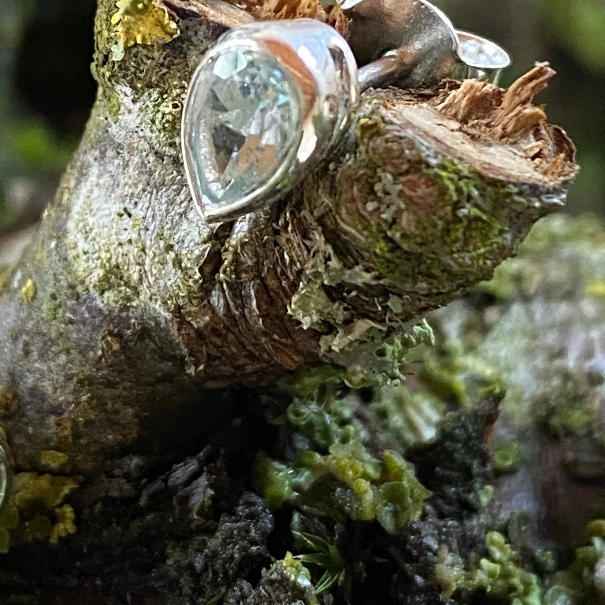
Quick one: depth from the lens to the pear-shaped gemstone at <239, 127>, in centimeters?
6.4 cm
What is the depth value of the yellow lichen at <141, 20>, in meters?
0.073 m
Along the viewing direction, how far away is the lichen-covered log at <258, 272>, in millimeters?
71 mm
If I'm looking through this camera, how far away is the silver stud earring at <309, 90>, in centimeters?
6.2 cm
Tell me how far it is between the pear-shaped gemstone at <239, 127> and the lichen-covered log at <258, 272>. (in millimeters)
10 mm
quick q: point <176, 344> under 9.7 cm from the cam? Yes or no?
Yes
